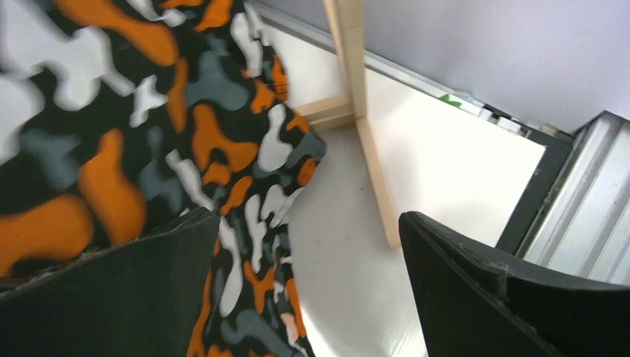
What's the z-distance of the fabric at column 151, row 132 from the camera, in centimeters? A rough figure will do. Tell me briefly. 15 cm from the camera.
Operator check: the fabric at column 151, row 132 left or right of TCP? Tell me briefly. Confirmed: left.
